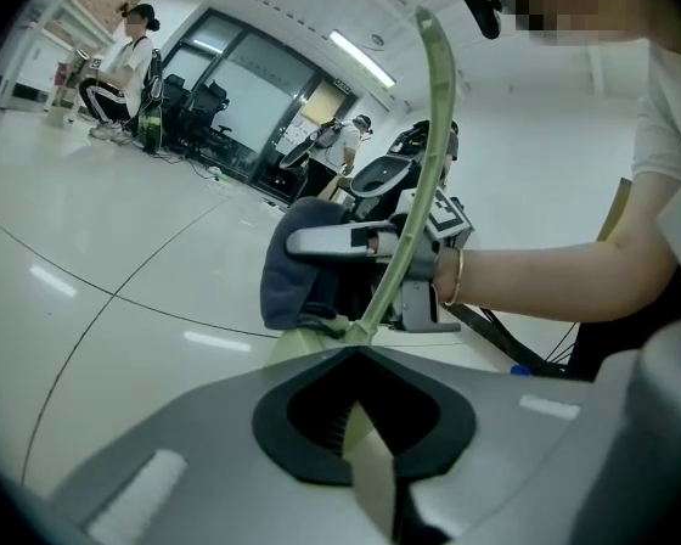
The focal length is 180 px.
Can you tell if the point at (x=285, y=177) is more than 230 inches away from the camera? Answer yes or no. No.
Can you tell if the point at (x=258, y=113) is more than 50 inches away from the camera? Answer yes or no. Yes.
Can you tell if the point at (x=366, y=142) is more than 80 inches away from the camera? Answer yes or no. Yes.
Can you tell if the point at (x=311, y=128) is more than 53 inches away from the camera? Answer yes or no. Yes.
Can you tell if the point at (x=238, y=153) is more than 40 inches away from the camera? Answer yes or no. Yes.
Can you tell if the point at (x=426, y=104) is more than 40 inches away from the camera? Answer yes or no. Yes.
